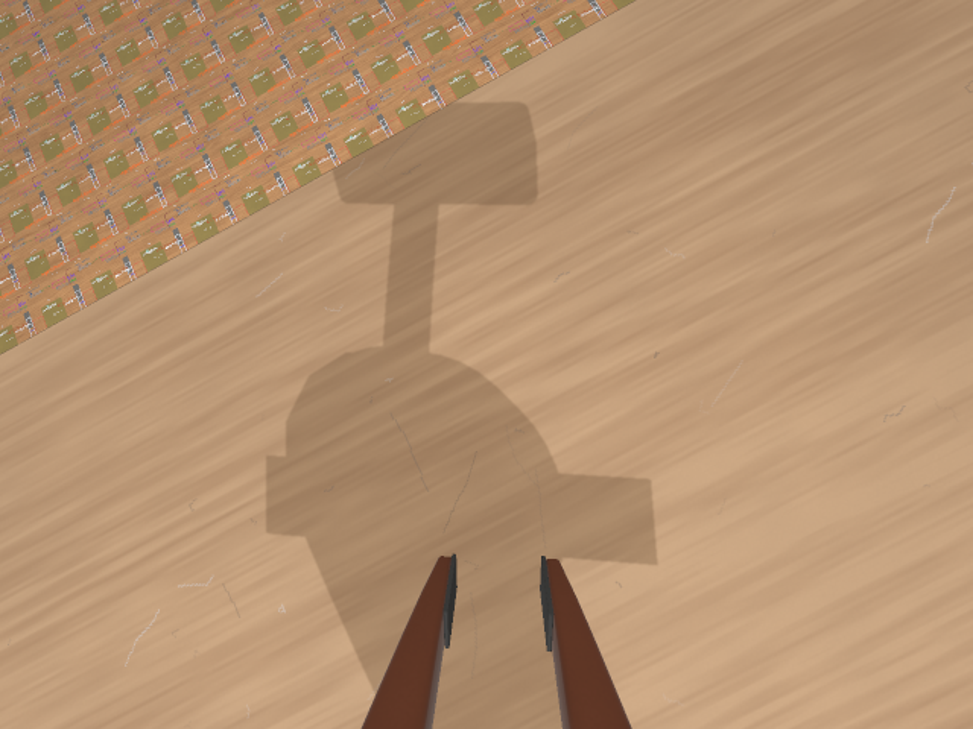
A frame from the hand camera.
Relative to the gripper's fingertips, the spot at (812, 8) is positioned 0.109 m to the right, 0.174 m up and 0.079 m forward.
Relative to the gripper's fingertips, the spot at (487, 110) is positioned 0.006 m to the left, 0.141 m up and 0.073 m forward.
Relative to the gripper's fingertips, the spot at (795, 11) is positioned 0.103 m to the right, 0.173 m up and 0.079 m forward.
